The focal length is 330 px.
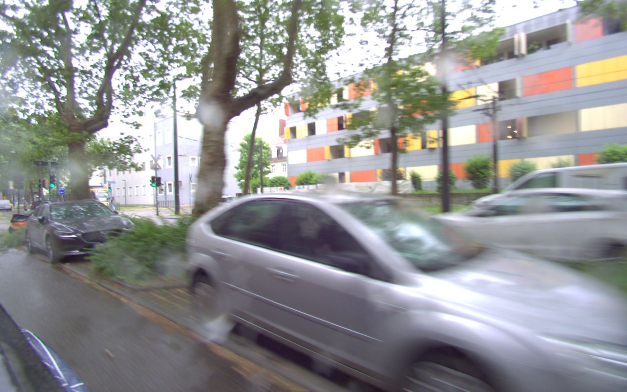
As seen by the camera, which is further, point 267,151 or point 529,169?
point 267,151

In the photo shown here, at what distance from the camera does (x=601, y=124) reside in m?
19.9

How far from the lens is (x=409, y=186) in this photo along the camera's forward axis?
28.1 meters

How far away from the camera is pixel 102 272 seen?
773cm

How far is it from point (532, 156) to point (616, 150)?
4161 millimetres

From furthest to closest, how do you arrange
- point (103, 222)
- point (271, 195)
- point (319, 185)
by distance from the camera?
1. point (271, 195)
2. point (319, 185)
3. point (103, 222)

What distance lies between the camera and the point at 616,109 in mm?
19447

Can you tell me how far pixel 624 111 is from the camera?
19.2 meters

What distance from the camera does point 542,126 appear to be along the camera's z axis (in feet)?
75.6

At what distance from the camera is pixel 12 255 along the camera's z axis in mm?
11450

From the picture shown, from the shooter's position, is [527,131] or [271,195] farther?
[271,195]

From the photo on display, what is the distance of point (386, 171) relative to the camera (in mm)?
29587

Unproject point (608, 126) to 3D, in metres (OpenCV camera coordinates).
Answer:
(18.10, -4.03, 19.68)

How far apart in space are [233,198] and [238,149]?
7.97 m

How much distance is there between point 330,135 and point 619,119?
852 inches

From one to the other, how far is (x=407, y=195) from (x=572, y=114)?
36.9 feet

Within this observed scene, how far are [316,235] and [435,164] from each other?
25.9 m

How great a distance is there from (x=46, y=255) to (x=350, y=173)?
2670 centimetres

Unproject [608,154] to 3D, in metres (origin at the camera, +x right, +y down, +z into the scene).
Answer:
(18.13, -2.38, 19.69)

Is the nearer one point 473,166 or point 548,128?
point 473,166

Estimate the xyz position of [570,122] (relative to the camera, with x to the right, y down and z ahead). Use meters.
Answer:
(16.75, -4.49, 20.88)

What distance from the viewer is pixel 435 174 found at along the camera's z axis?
1046 inches

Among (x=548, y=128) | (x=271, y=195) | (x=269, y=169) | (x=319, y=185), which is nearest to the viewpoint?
(x=548, y=128)
